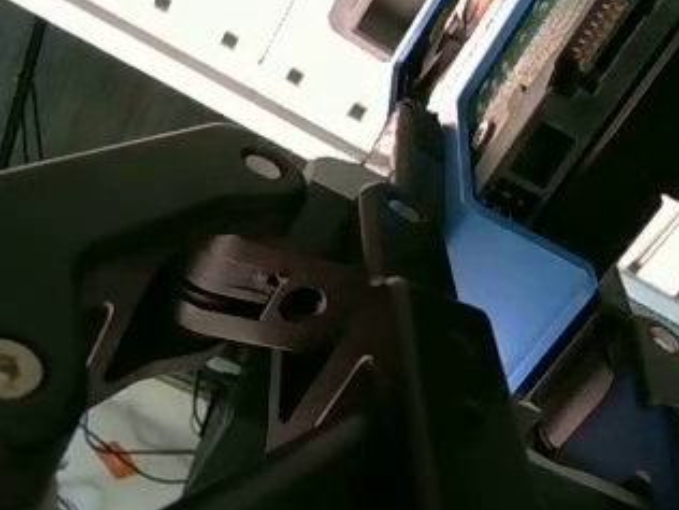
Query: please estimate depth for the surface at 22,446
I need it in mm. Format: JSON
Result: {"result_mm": 68}
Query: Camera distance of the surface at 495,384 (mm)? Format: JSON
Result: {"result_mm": 87}
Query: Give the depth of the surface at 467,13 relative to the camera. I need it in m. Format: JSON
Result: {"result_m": 0.201}
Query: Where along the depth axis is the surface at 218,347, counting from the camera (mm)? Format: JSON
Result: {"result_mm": 110}
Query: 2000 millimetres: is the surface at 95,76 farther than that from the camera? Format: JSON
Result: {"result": false}
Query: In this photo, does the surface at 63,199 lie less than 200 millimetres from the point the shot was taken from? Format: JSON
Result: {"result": true}
